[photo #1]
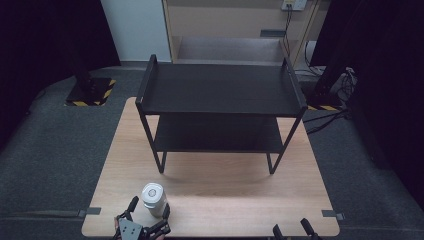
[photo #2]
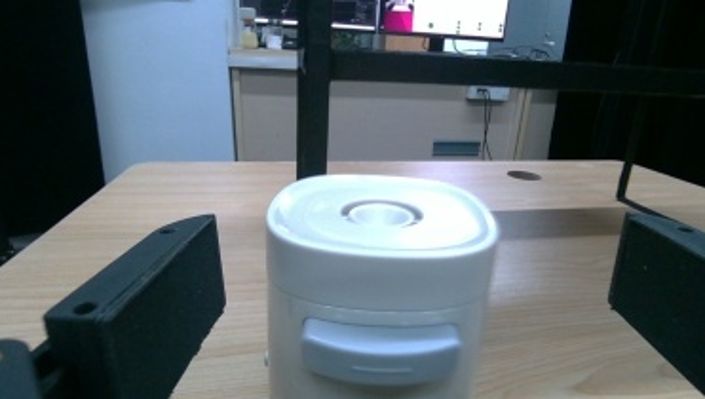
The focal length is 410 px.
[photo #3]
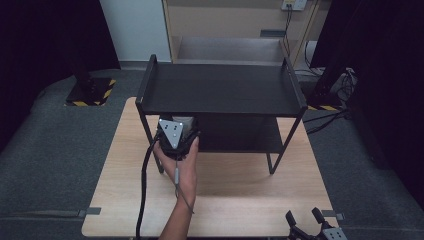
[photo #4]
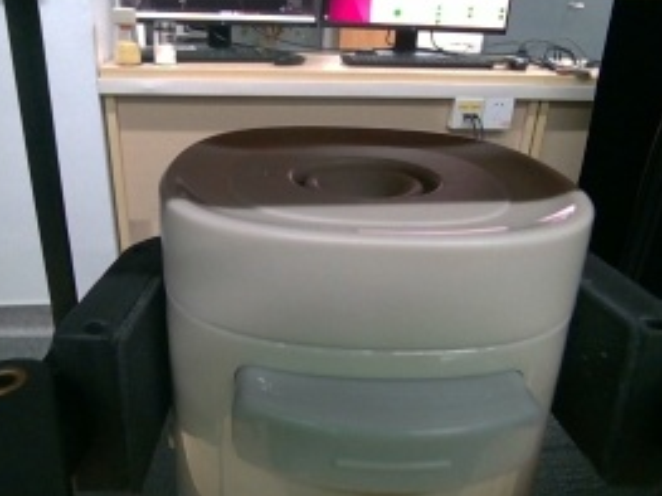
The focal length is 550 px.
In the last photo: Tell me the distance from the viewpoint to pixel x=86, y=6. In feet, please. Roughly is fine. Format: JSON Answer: {"result_ft": 4}
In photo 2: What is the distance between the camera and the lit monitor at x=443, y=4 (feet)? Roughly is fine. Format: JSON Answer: {"result_ft": 6}
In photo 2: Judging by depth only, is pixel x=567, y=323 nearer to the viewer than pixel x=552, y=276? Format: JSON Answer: {"result": true}
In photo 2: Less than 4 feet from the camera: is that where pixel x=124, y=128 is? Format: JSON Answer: {"result": false}
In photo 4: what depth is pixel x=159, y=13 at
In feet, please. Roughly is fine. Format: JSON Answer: {"result_ft": 5}
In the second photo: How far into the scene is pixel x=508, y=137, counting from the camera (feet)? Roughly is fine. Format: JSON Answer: {"result_ft": 6}
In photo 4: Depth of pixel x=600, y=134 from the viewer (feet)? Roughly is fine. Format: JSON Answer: {"result_ft": 5}
